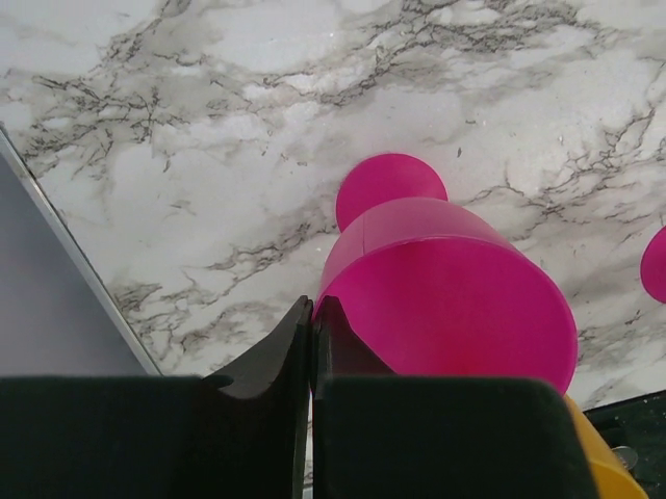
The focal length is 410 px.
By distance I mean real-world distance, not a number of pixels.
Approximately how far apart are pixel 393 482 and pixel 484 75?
0.266 metres

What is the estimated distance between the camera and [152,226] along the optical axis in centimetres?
28.8

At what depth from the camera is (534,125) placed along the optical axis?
0.840ft

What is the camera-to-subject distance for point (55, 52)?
24.9 cm

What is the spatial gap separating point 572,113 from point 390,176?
0.119 meters

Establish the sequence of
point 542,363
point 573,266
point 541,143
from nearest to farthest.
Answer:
point 542,363 → point 541,143 → point 573,266

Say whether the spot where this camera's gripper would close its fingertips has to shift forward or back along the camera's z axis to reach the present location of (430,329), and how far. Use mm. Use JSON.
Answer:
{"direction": "forward", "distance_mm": 34}

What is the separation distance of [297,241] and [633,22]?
0.794ft

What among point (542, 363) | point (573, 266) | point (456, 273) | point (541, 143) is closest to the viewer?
point (542, 363)

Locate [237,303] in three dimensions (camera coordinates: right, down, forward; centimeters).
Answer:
(-7.5, 3.6, 30.8)

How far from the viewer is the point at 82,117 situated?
0.263 meters

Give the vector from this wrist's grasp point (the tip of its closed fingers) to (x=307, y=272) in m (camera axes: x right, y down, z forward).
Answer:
(-0.014, -0.005, 0.148)

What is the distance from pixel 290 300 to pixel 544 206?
19.0 cm

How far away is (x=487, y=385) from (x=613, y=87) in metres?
0.288

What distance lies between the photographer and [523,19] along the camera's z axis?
0.771 ft

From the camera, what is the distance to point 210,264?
0.298 m

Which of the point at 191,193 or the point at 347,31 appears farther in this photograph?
the point at 191,193

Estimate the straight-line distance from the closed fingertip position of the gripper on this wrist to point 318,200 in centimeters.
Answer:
14.0

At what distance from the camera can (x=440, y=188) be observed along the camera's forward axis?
267 millimetres

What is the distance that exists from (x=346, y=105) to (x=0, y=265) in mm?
254

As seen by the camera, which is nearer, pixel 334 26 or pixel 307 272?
pixel 334 26

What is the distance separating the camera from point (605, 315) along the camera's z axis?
303mm

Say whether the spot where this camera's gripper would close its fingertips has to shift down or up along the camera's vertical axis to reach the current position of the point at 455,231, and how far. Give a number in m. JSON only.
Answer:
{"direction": "up", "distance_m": 0.026}

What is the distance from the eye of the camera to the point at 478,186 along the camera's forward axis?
0.271 meters

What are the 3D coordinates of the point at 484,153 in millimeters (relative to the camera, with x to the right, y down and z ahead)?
(96, -66, 263)

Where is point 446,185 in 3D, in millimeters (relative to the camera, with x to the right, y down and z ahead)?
(73, -46, 272)

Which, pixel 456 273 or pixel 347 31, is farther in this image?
pixel 347 31
